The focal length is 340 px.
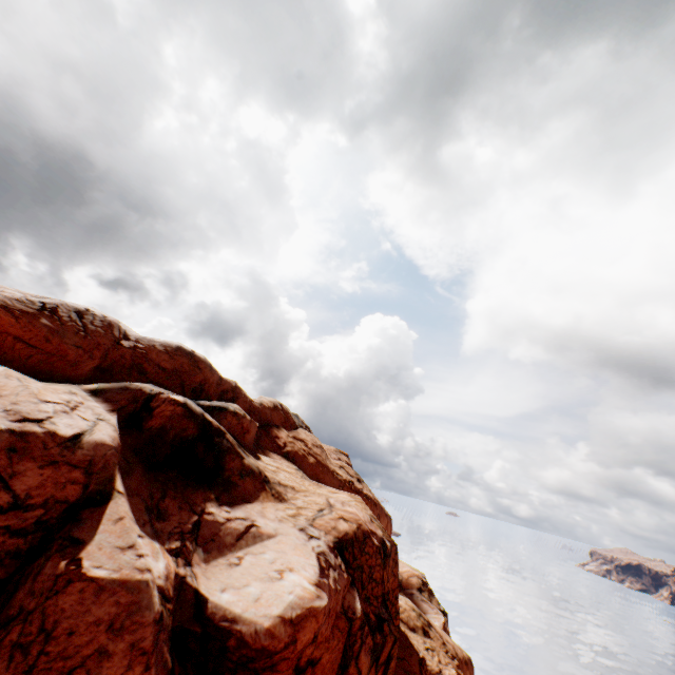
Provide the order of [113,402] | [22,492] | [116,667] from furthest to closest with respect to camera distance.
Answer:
1. [113,402]
2. [22,492]
3. [116,667]

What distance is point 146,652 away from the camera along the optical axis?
1001cm

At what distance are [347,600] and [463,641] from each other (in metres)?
71.7

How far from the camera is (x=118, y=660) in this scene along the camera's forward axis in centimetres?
966

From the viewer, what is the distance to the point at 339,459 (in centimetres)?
4750

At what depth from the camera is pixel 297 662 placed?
1219cm

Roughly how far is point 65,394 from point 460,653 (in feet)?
114

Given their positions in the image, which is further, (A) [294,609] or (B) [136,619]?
(A) [294,609]

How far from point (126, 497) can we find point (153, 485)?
81.6 inches

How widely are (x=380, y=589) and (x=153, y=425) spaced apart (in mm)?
15103

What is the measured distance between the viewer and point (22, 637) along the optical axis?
9281 mm

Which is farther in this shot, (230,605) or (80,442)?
(80,442)

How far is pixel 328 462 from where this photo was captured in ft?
119

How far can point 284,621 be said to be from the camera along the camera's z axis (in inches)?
475

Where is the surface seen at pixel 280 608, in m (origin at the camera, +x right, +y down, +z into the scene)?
(-2.11, 9.93, 12.39)

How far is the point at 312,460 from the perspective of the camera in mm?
33469

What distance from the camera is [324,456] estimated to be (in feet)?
118

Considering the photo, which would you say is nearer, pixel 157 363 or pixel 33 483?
pixel 33 483

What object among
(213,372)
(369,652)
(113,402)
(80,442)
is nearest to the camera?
(80,442)

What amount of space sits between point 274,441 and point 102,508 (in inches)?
747

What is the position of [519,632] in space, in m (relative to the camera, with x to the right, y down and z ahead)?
(41.34, 66.98, 76.69)

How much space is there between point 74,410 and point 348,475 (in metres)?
29.4

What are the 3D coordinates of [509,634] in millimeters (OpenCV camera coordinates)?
(37905, 65262, 74188)
